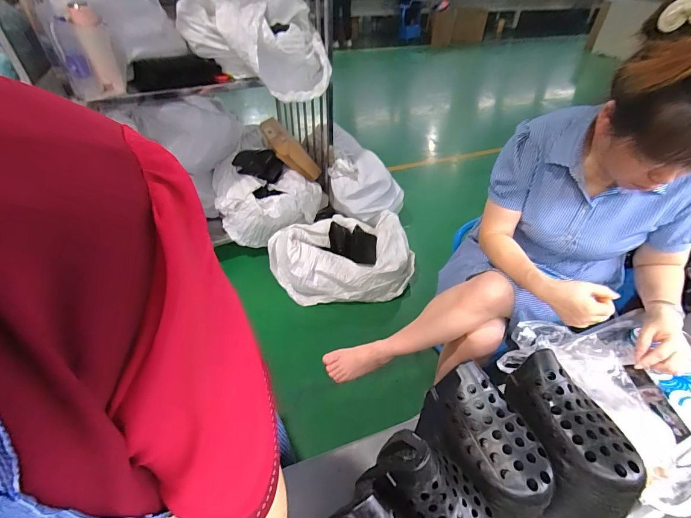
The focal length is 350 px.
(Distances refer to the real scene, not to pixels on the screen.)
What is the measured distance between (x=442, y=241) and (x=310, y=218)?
2.360ft

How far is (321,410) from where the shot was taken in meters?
1.28

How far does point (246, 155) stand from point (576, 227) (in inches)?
55.76

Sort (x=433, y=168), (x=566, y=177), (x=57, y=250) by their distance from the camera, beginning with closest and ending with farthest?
1. (x=57, y=250)
2. (x=566, y=177)
3. (x=433, y=168)

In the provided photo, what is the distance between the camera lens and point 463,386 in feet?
1.38

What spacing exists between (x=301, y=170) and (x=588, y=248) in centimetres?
127.0

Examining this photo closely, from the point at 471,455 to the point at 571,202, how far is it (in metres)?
0.54

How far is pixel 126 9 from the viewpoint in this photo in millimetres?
1286

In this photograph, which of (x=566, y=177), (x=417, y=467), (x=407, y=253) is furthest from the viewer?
(x=407, y=253)

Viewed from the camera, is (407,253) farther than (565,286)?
Yes

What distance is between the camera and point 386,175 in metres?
1.69

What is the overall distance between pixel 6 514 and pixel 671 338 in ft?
2.72

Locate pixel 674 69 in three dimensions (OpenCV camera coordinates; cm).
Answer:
(40.5, -23.3, 43.0)

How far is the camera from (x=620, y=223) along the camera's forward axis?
675 millimetres

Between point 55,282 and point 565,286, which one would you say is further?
point 565,286

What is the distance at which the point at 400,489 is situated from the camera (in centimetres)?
34.0

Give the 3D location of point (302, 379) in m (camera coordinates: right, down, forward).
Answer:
(-0.170, 0.473, 1.373)

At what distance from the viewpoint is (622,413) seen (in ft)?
1.64

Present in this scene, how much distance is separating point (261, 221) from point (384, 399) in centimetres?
92.9

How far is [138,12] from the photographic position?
1.30 metres

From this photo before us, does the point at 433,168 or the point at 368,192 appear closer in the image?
the point at 368,192

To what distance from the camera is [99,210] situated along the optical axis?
0.14 meters

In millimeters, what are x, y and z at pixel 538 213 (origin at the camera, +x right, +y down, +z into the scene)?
(403, -95, 730)
